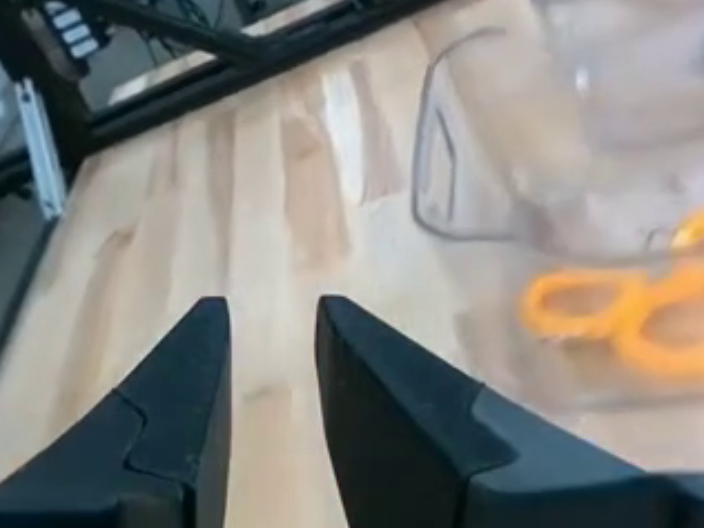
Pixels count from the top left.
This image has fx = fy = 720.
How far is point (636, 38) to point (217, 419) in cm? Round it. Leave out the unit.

53

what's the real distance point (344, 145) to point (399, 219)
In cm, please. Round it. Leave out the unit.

12

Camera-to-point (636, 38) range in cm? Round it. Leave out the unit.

53

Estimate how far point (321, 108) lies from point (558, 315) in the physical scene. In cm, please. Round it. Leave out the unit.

34

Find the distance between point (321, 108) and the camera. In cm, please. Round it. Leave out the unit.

63

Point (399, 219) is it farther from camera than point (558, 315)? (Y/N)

Y.

